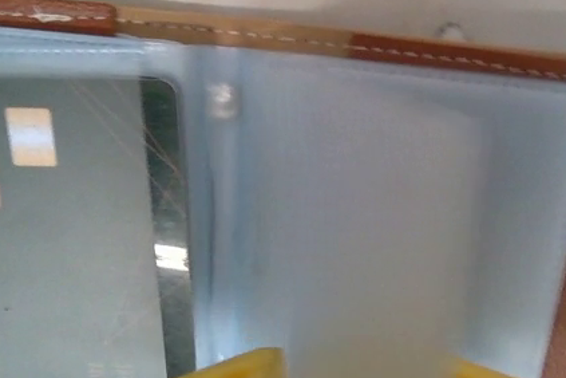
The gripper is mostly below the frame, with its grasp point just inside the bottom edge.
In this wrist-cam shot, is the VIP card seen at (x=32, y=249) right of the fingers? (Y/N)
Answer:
N.
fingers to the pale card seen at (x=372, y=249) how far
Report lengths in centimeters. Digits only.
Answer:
2.4
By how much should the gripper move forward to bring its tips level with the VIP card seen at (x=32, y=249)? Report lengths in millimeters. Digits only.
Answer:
18
